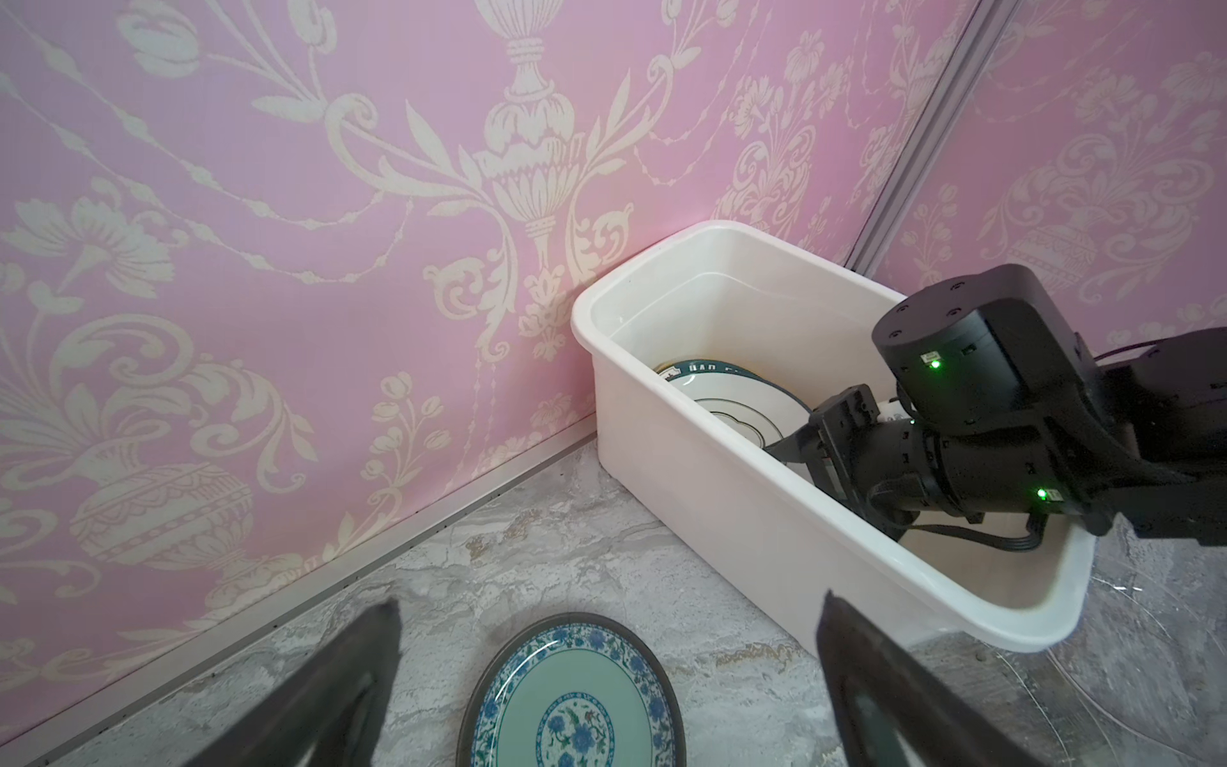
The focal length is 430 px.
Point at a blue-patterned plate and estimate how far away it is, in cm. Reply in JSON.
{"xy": [572, 701], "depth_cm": 31.3}
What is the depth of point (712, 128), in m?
0.371
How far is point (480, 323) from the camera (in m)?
0.341
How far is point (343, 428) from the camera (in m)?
0.319
